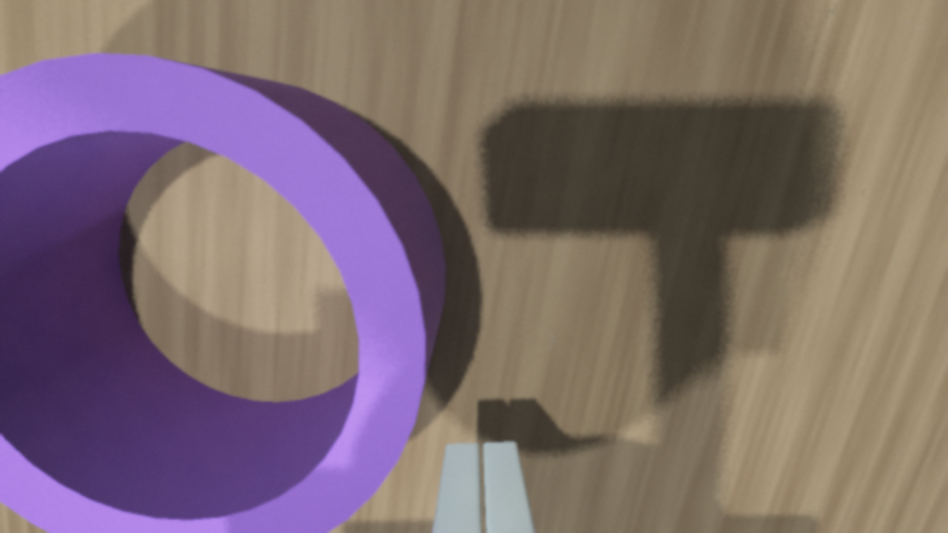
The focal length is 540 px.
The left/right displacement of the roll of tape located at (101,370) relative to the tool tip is 0.092 m left.
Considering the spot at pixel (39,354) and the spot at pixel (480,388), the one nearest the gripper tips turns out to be the spot at pixel (480,388).
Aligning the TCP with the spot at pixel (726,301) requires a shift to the right.
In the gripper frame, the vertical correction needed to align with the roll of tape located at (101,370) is 0.017 m up.
